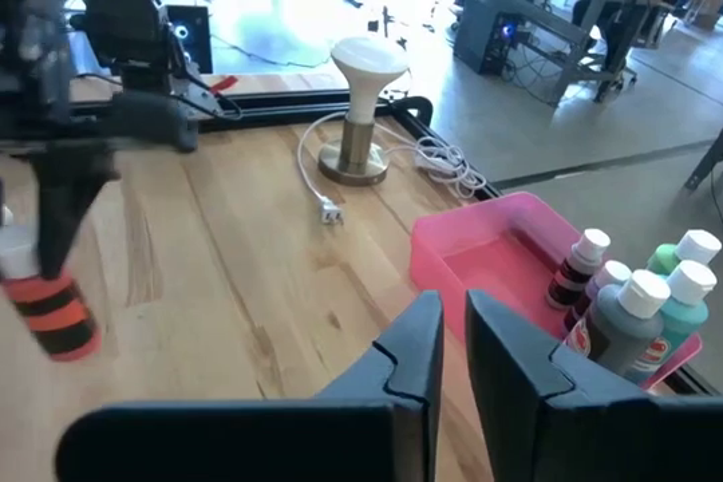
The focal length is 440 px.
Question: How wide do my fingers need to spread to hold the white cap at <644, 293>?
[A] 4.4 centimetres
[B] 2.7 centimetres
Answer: [B]

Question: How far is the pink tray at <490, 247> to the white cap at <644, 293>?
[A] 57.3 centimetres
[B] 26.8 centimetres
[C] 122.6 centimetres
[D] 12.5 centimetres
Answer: [B]

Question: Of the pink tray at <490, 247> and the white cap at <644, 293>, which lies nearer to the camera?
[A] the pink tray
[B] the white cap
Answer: [B]

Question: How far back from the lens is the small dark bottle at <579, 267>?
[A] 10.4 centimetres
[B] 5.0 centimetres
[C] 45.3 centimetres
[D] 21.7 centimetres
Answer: [C]

